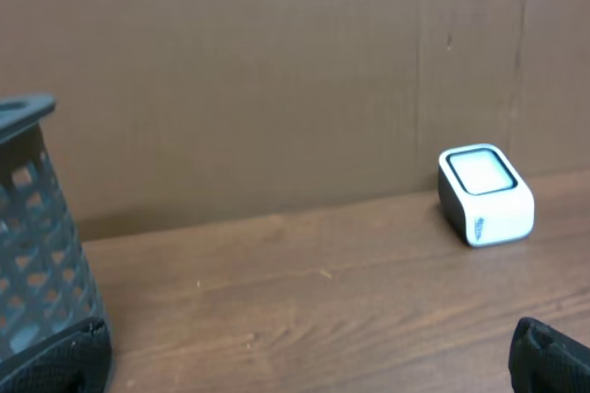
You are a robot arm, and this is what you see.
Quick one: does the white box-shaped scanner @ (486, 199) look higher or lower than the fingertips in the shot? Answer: higher
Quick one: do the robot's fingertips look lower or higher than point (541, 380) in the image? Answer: higher
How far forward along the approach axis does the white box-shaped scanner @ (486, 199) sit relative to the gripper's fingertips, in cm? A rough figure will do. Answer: around 36 centimetres
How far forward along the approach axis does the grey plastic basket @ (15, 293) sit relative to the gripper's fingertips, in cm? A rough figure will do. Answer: around 14 centimetres
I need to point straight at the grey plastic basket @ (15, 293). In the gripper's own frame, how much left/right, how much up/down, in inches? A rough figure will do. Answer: left by 8 inches and down by 4 inches
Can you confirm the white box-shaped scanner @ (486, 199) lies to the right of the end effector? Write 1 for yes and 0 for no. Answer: 1
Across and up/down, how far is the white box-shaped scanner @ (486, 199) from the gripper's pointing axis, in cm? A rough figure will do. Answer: right by 23 centimetres and down by 13 centimetres
